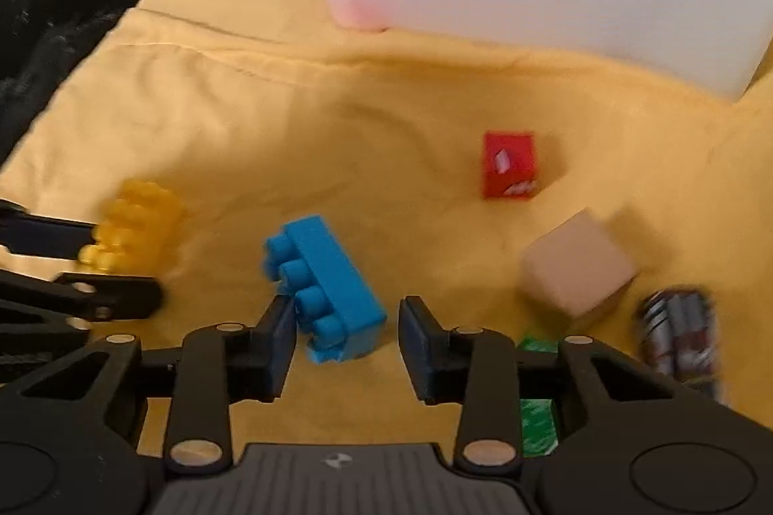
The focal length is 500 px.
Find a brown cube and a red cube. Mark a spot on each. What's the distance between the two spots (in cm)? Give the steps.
Brown cube: pixel (573, 267), depth ≈ 14.4 cm
Red cube: pixel (510, 165), depth ≈ 18.2 cm
Gap across the image ≈ 3.5 cm
Depth gap = 18.2 − 14.4 = 3.8 cm
Total distance = √(gap across the image² + depth gap²) = √(3.5² + 3.8²) = 5.2 cm
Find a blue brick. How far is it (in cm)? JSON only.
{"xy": [338, 310], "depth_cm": 14.9}
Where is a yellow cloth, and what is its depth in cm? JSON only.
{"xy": [227, 89], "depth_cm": 26.1}
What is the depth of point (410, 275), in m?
0.184
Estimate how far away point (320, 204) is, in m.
0.210
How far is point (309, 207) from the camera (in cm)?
21.0
